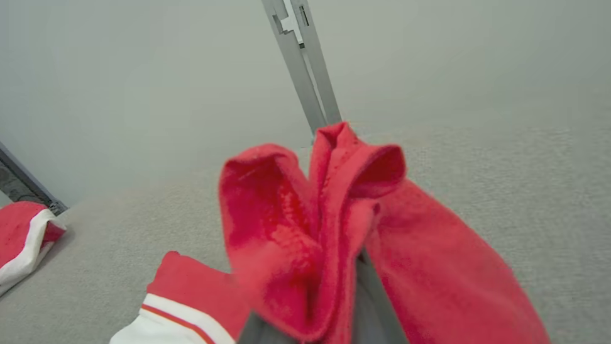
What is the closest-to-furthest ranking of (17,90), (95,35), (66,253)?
(66,253), (95,35), (17,90)

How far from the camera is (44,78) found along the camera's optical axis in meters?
0.795

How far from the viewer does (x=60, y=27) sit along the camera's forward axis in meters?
0.708

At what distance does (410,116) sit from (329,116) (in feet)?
0.576

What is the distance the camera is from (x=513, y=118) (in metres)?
0.320

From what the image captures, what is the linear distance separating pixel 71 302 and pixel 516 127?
0.484 meters

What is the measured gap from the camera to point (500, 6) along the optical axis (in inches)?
20.84

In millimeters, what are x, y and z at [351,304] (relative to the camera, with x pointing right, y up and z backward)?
(10, -29, -65)

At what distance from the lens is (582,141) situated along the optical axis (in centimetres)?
25.6

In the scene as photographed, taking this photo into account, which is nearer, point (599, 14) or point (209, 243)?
point (209, 243)

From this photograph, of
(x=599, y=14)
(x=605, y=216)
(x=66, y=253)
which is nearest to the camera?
(x=605, y=216)

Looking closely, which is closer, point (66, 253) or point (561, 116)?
point (561, 116)

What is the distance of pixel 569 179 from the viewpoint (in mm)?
226

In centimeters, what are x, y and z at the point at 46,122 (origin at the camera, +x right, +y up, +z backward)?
(-73.2, 14.1, -88.0)

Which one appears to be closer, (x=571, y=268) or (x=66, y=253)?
(x=571, y=268)

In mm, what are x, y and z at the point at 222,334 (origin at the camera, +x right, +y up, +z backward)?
(-51, -101, -187)

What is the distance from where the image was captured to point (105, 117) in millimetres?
831

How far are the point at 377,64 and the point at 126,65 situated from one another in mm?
566

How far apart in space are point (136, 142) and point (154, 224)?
0.573m

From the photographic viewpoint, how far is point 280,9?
60.5 cm

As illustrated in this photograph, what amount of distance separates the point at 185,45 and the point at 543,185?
26.88 inches

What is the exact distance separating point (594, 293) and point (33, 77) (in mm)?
1108

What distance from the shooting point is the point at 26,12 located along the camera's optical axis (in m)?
0.698
